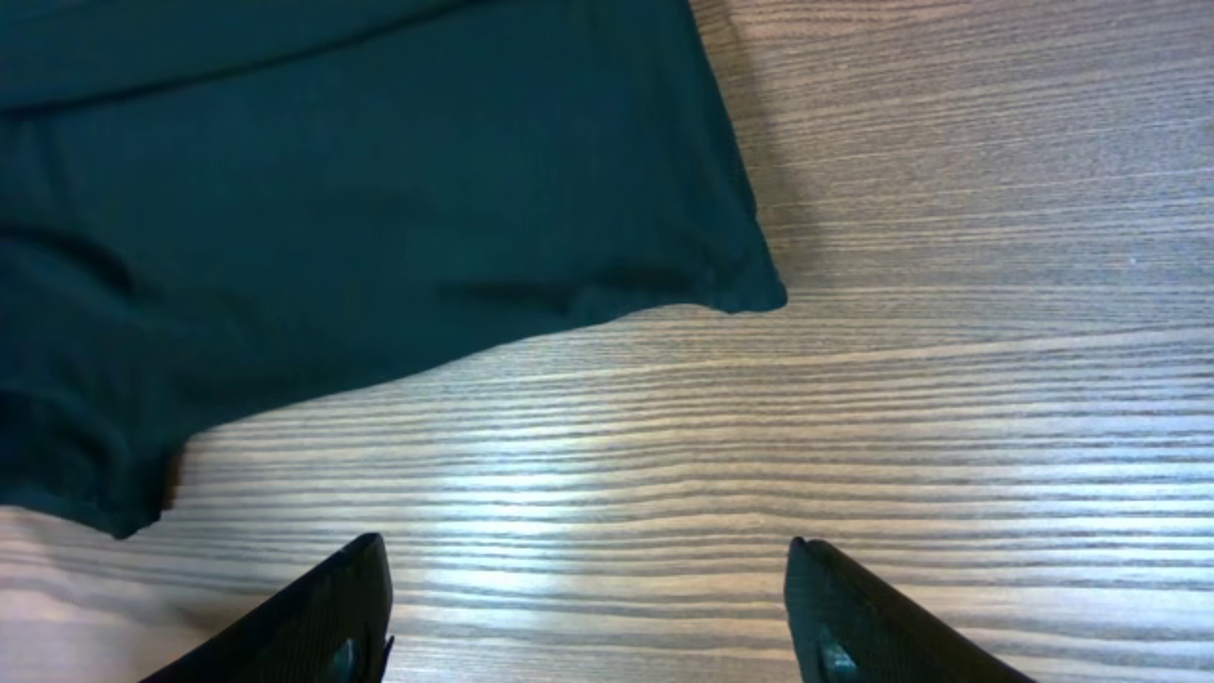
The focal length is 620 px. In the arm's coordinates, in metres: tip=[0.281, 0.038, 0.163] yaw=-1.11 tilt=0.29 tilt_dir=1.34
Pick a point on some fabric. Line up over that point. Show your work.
Fabric: at (338, 190)
Going straight down, the gripper lands at: (696, 325)
Offset right in the picture: about -0.169 m
Offset up in the picture: about 0.056 m
Picture right, in the arm's axes = (cos(yaw), sin(yaw)) = (cos(-1.11), sin(-1.11)) = (0.445, -0.896)
Picture up, in the arm's axes = (-sin(yaw), cos(yaw)) = (0.896, 0.445)
Move = offset right * picture right + offset up * picture up = -0.169 * (0.445, -0.896) + 0.056 * (0.896, 0.445) = (-0.025, 0.176) m
Goal = tip + move = (0.281, 0.038) + (-0.025, 0.176) = (0.256, 0.214) m
Distance to move = sqrt((-0.025)^2 + 0.176^2) = 0.178 m
Lined up to begin with (within 0.02 m)? 0.178 >= 0.02, so no
